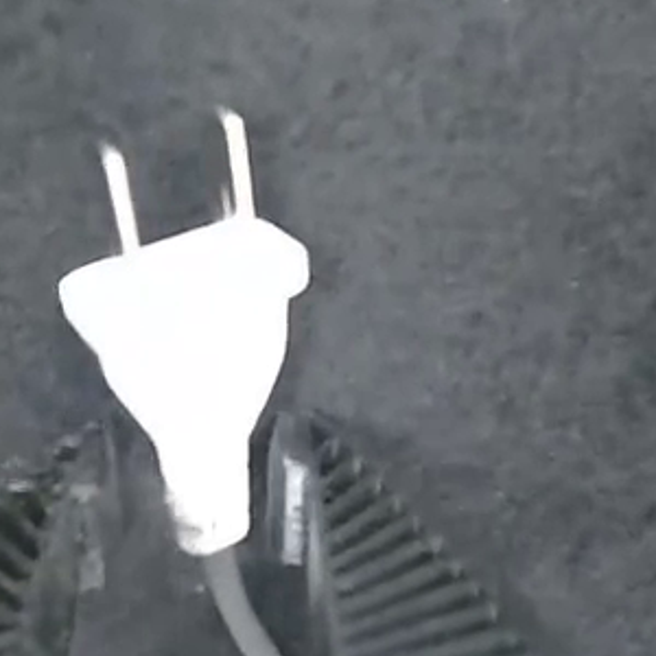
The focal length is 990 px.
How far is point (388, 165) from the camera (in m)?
0.109
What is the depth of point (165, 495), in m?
0.121
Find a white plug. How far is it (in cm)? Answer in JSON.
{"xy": [182, 313], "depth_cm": 10.7}
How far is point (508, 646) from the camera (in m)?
0.090
